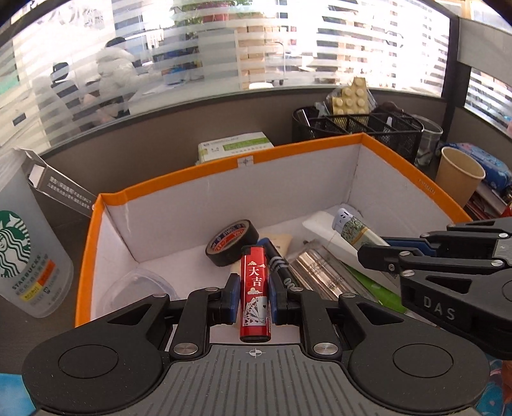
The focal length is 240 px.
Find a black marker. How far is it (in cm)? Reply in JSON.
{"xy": [280, 263], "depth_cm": 20.0}
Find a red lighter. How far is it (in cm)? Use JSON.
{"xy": [255, 294], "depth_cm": 13.1}
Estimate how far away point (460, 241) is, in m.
0.123
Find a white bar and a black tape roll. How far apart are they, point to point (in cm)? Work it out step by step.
White bar: at (323, 232), depth ~ 21.9 cm
Black tape roll: at (232, 238), depth ~ 23.4 cm
Difference in the image plane ~ 8.7 cm
Depth difference = 23.4 - 21.9 = 1.5 cm
Distance = sqrt(difference in the image plane**2 + depth difference**2) = sqrt(8.7**2 + 1.5**2) = 8.8 cm
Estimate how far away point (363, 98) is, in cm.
31.1
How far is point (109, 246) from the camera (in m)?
0.182
